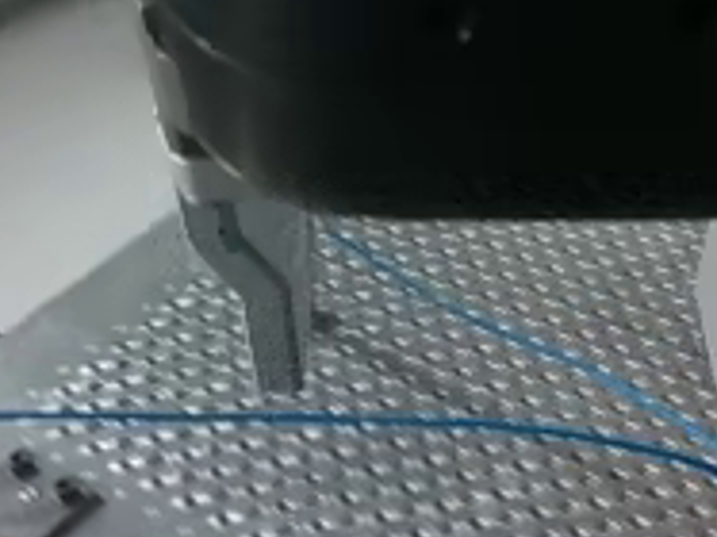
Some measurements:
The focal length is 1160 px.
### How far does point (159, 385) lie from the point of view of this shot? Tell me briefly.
About 0.603 m.

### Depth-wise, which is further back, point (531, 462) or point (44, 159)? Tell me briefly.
Point (44, 159).

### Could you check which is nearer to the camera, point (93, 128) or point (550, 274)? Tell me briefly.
Point (550, 274).

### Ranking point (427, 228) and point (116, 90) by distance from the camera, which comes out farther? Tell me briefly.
Probably point (116, 90).

